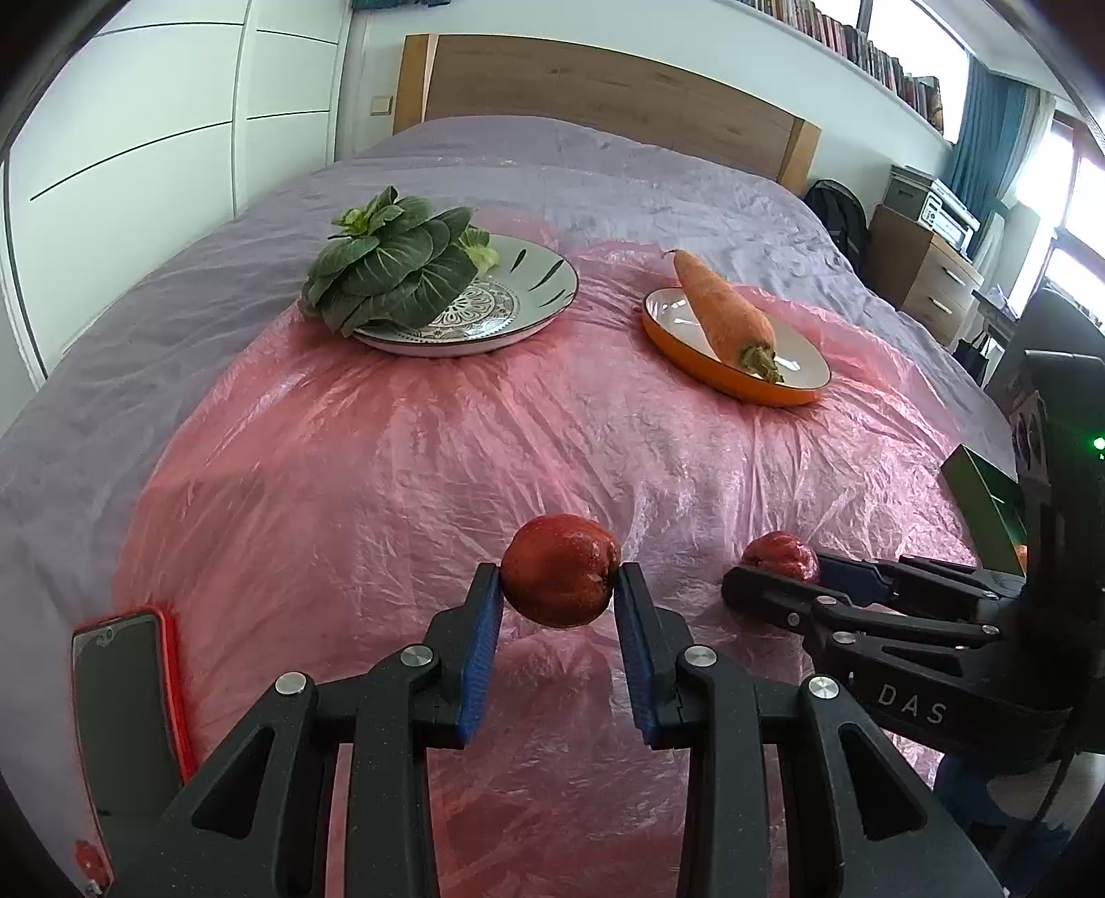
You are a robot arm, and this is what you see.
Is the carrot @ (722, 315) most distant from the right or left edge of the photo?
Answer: left
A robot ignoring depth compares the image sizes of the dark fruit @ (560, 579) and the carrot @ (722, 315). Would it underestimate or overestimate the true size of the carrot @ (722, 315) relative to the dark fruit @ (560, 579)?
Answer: underestimate
